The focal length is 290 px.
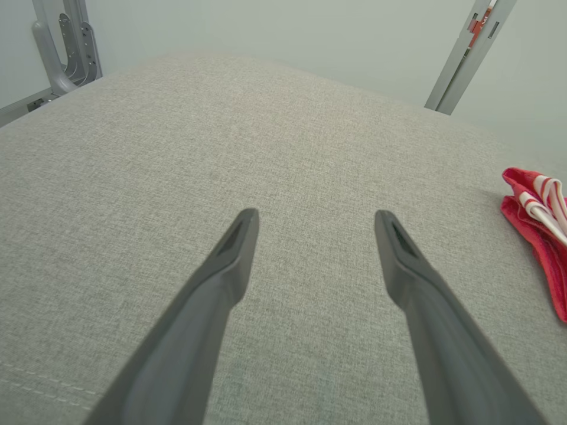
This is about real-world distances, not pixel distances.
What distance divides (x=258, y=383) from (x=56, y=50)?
998 millimetres

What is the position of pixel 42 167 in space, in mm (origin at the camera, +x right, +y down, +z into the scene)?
(-180, -34, 222)

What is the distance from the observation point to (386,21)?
0.618 m

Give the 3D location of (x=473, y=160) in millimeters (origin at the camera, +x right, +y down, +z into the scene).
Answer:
(224, -62, 314)

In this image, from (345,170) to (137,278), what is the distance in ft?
0.604

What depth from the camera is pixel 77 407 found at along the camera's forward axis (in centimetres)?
13.7

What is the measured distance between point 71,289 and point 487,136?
0.486 m

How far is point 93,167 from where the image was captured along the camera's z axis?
0.742 ft

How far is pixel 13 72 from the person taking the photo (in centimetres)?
70.0

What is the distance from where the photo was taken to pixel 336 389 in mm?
154

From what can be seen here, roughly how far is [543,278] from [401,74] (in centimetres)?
63.0

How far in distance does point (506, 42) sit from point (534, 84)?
13.0 cm

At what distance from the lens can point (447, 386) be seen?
0.182ft

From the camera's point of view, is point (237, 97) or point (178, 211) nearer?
point (178, 211)

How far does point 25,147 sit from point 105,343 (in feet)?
0.609

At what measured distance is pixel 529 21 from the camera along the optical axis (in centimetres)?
54.1

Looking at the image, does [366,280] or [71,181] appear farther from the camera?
[71,181]

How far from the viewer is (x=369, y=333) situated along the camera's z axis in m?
0.171

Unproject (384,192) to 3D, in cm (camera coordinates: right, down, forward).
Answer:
(9.1, -1.9, 24.9)

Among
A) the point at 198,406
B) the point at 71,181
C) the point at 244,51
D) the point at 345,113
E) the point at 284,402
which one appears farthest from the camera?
the point at 244,51

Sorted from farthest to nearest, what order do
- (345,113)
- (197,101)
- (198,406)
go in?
(345,113) → (197,101) → (198,406)

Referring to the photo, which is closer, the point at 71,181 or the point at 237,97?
the point at 71,181

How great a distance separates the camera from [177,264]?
0.184 meters
